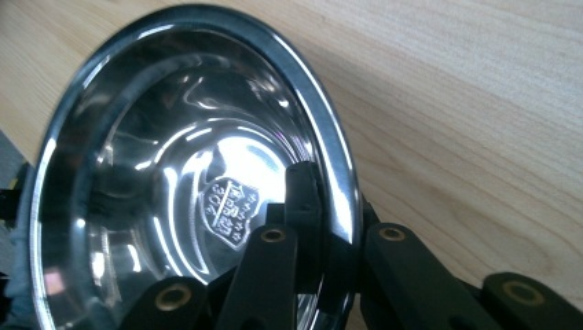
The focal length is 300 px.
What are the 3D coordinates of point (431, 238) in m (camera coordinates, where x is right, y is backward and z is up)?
(0.050, -0.105, -0.026)

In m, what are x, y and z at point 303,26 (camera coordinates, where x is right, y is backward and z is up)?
(0.005, -0.133, 0.062)

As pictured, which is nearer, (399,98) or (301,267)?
(301,267)

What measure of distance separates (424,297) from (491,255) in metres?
0.064

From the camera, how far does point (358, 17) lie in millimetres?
124

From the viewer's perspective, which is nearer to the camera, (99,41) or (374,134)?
(374,134)

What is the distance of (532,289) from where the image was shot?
0.180 ft

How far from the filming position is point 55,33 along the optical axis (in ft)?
0.676

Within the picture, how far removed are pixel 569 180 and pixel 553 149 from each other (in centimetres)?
1.1

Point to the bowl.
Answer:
(171, 171)

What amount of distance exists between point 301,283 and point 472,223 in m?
0.065

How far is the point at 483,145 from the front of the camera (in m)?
0.102

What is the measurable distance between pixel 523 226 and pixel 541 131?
0.103ft

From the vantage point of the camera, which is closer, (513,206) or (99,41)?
(513,206)

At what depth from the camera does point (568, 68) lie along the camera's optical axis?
0.312 feet

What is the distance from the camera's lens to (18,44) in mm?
223

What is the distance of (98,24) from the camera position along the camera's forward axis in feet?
0.621

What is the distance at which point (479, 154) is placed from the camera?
4.03 inches
